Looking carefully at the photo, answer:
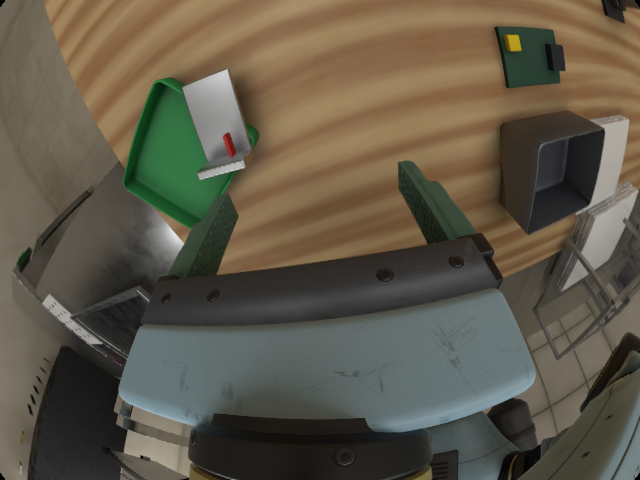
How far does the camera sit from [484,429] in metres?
0.32

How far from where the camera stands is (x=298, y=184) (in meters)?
0.27

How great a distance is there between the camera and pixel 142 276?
1.352ft

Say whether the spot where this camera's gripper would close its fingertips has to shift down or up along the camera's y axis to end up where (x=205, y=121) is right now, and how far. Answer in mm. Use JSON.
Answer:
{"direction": "up", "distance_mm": 77}

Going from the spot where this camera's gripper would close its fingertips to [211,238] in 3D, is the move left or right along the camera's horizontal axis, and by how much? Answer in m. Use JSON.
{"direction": "left", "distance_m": 0.054}

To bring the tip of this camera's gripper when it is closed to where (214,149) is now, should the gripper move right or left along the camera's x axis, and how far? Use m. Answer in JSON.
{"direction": "left", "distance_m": 0.097}

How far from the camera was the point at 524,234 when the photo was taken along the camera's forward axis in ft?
1.06

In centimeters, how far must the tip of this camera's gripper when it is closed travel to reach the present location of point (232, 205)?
5.5

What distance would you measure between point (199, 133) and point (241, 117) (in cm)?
4.6

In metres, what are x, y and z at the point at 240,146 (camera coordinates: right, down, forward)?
(-0.075, -0.088, 0.204)

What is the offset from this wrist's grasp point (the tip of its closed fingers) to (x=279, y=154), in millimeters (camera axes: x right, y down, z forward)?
(-39, -60, 96)

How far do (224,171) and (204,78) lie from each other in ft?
0.29

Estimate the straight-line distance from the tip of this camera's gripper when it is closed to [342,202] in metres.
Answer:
0.14

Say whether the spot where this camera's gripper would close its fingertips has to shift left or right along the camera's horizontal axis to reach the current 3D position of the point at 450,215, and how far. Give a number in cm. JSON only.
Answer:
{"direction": "right", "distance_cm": 6.0}

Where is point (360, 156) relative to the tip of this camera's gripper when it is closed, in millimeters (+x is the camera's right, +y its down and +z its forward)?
(49, -59, 99)

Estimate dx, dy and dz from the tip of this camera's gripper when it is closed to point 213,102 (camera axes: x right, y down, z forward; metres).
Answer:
(-0.091, -0.090, 0.025)

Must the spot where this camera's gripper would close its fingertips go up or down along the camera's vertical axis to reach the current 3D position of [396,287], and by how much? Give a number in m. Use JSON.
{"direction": "down", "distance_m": 0.044}

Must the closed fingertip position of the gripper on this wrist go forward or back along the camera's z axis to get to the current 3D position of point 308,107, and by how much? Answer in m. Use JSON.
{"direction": "forward", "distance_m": 0.064}

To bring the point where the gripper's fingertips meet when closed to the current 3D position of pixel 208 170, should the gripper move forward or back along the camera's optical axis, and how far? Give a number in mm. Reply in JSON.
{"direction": "forward", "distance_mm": 41}

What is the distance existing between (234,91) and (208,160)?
7.4 centimetres
